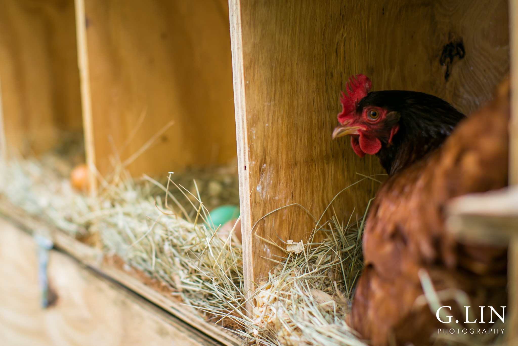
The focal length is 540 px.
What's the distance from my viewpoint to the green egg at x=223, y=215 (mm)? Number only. 706
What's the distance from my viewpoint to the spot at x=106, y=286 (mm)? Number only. 724
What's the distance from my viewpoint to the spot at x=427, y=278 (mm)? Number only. 403
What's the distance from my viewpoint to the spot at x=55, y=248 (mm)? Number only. 845
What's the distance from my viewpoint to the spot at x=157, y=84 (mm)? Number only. 894
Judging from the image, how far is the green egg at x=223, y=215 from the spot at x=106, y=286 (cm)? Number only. 18.7
